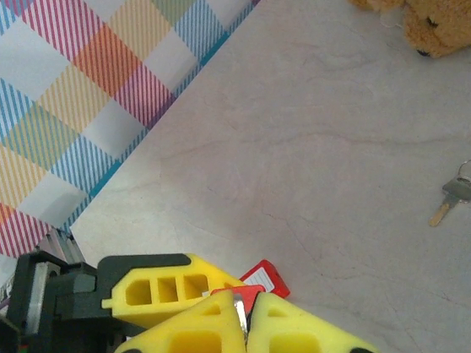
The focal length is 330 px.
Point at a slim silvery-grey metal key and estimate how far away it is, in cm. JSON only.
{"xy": [460, 189], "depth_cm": 28.8}
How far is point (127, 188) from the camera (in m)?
0.563
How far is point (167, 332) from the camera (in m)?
0.070
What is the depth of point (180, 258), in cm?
14.9
